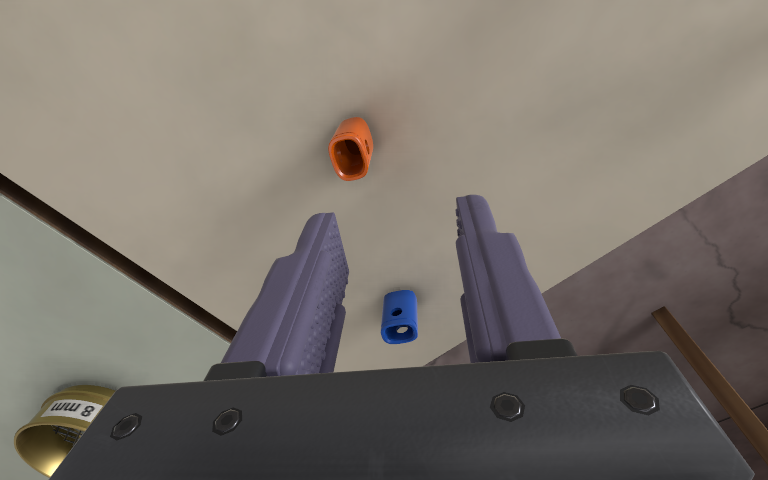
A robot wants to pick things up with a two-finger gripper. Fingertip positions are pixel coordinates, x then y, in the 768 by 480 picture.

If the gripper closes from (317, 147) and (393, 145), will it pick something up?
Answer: Yes

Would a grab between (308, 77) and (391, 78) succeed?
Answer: No

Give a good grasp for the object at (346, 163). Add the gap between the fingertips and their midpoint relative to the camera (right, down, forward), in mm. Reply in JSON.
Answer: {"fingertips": [[320, 149], [390, 133]], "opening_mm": 41, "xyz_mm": [-16, -56, 225]}

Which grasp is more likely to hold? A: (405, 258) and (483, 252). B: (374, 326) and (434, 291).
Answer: B

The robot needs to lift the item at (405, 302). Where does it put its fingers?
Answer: [[365, 308], [436, 304]]

